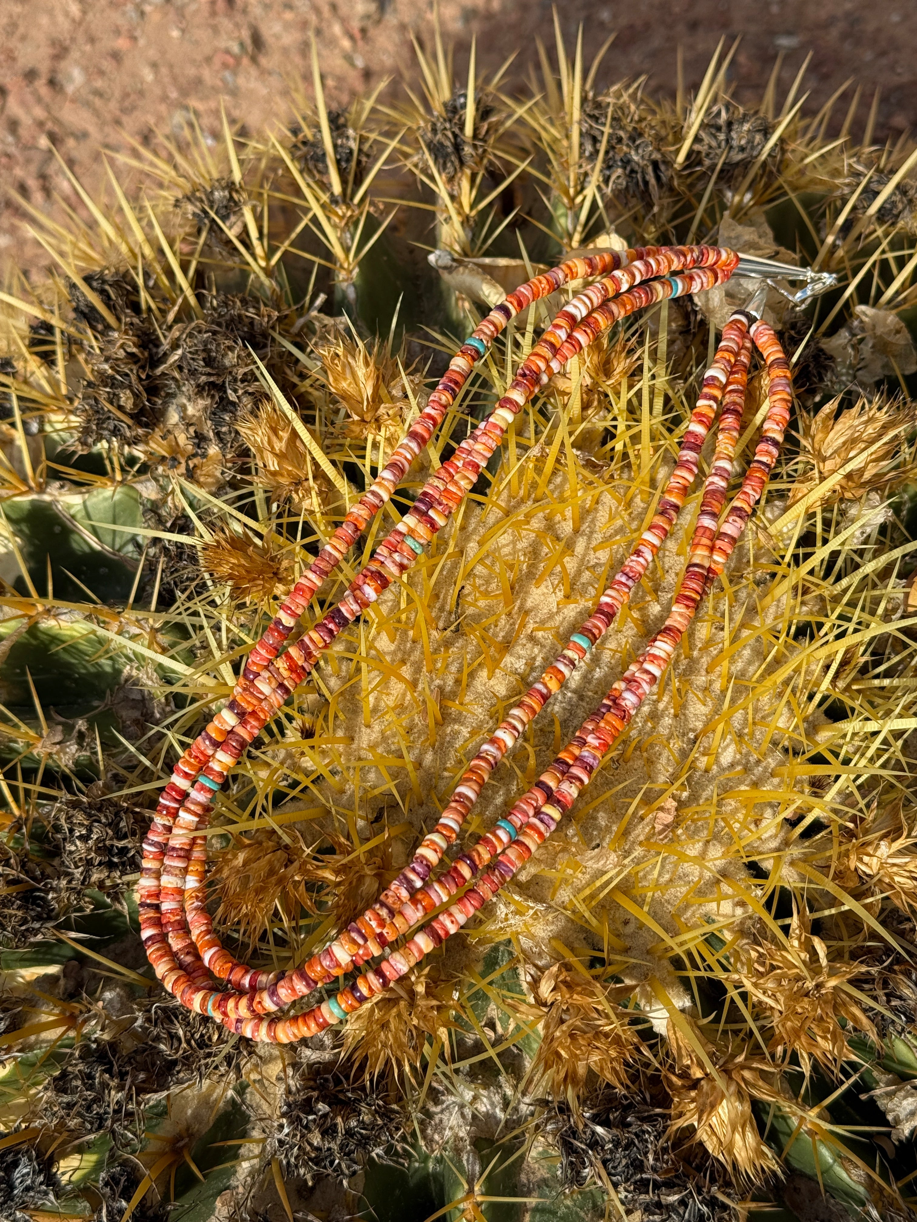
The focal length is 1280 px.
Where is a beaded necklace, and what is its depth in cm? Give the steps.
Position in the image: (432, 509)
Opposite edges: (212, 1016), (737, 258)
Size in the image = √((737 - 212)² + (1016 - 258)²) = 922 px
Physical size ≈ 22.5 cm
Distance from the camera = focal length × physical size / size in the image = 1280 × 22.5 / 922 = 31.2 cm
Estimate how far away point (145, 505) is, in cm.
34.0
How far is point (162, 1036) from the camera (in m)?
0.293
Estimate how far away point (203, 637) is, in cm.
32.6
